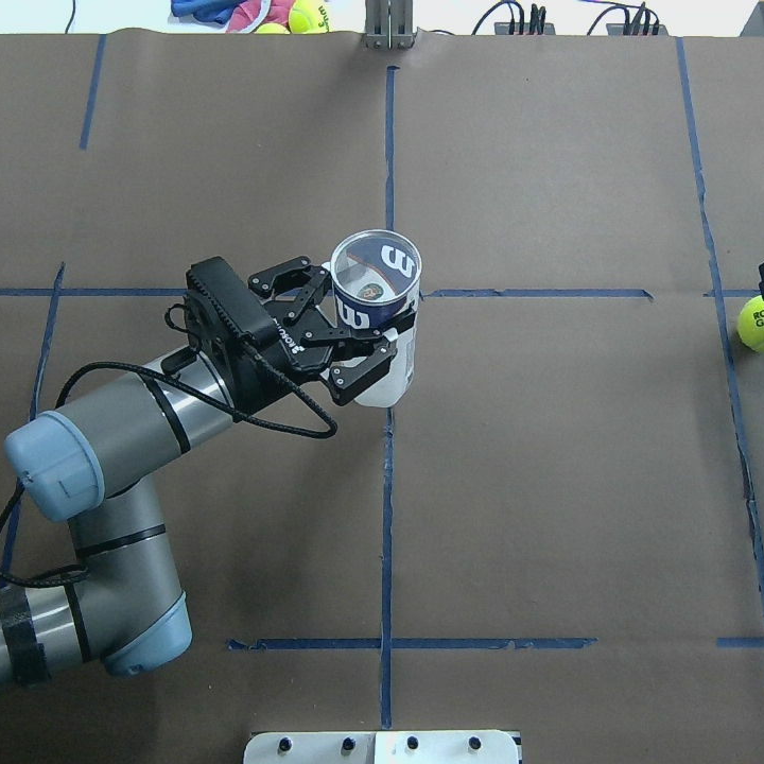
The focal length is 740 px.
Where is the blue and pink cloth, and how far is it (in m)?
(239, 14), 1.171 m
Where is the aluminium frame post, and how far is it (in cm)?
(389, 23), 99.2 cm
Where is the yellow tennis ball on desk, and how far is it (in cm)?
(304, 16), 111.4 cm
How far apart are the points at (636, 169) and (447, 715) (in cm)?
70.0
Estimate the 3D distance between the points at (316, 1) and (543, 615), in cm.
92.6
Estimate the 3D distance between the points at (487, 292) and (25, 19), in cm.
89.1
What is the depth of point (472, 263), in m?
0.909
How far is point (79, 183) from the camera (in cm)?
94.5
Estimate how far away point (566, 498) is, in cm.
81.3
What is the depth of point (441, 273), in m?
0.905
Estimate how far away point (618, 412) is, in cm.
85.0
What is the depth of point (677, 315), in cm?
89.2
